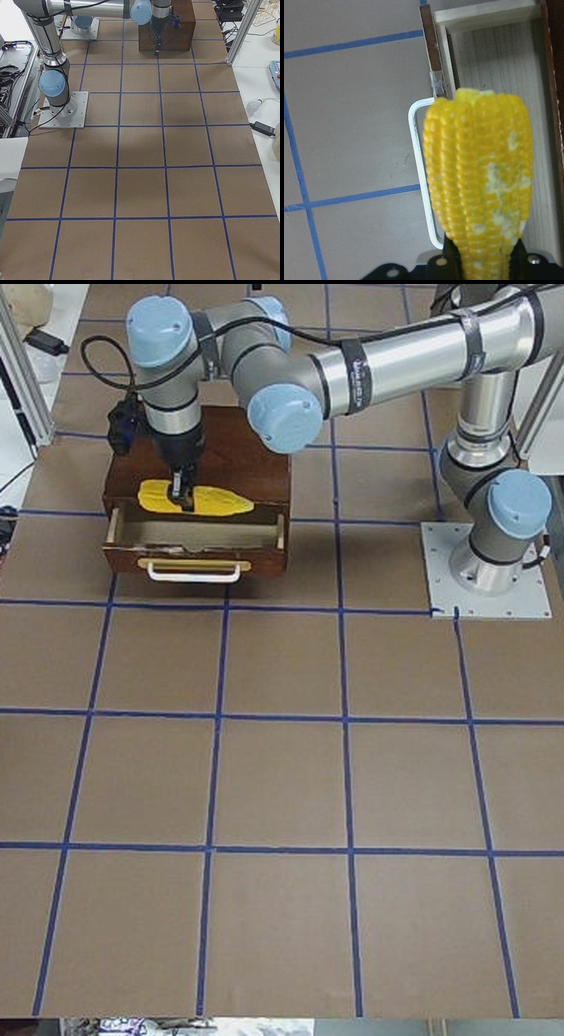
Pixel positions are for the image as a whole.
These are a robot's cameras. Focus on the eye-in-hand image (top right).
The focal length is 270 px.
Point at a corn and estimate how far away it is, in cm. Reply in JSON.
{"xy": [477, 187], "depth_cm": 11.3}
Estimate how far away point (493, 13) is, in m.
0.257
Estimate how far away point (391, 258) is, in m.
0.456
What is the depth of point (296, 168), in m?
0.431
